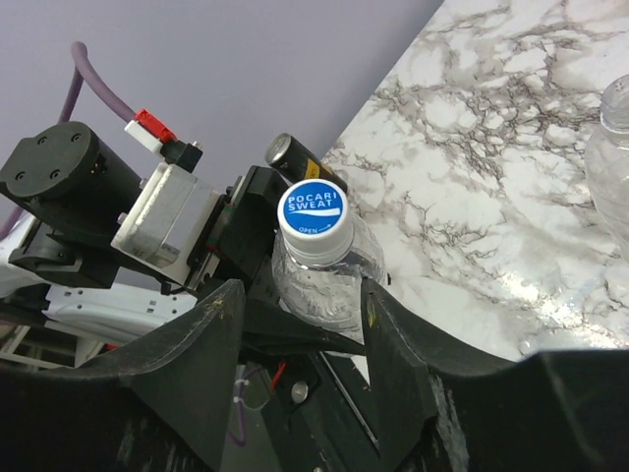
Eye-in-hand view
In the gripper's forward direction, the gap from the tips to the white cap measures 2.8 centimeters.
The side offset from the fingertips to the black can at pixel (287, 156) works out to 3.4 centimeters left.
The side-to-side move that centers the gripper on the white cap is 0.5 centimeters right.
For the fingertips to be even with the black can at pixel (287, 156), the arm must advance 37.5 centimeters.
